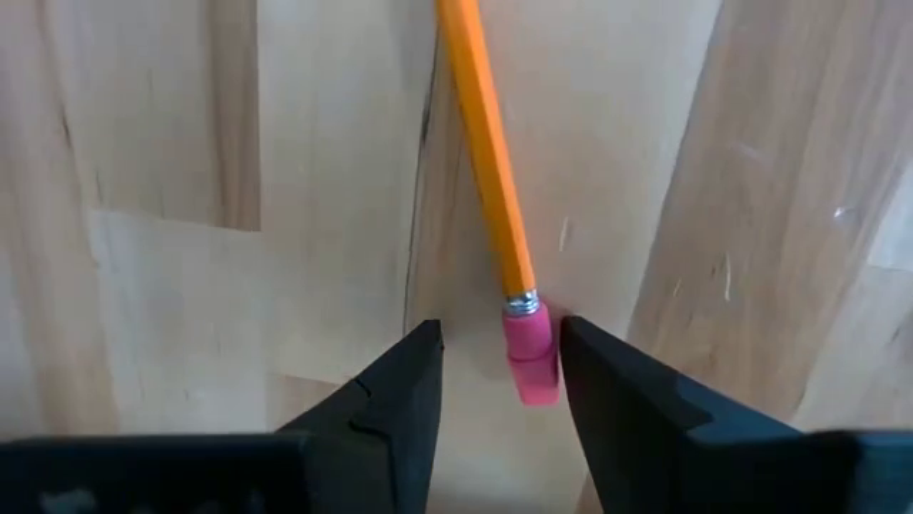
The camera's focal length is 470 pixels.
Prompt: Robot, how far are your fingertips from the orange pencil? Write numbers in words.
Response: One centimetre.

